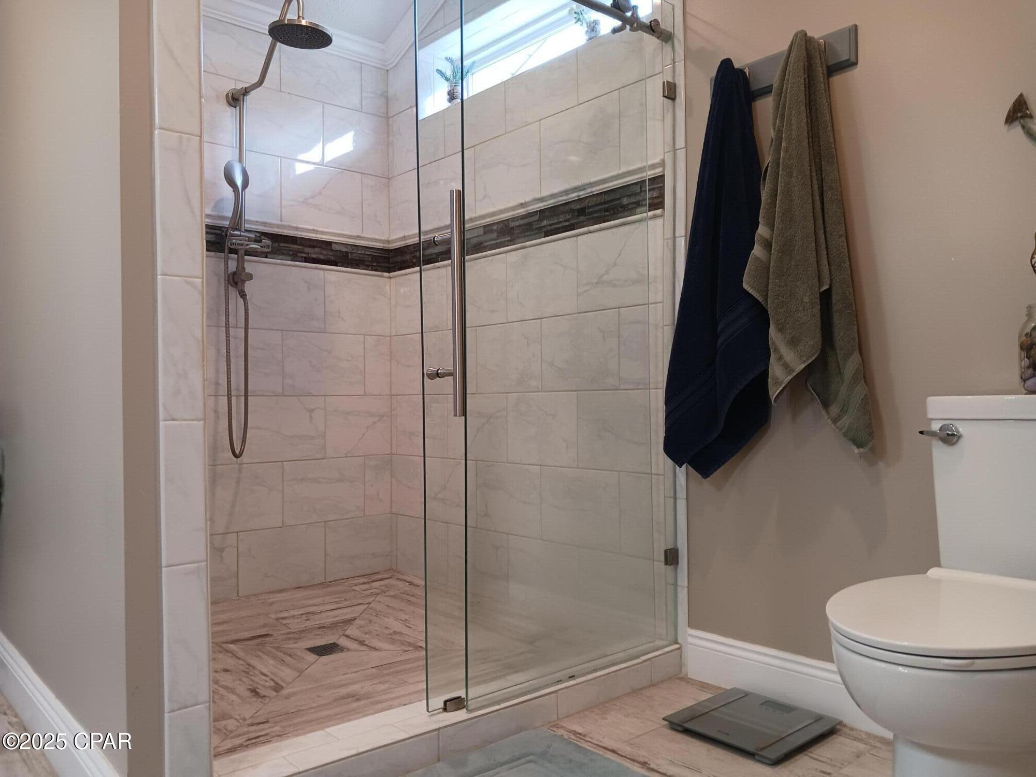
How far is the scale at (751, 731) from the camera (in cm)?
194.6
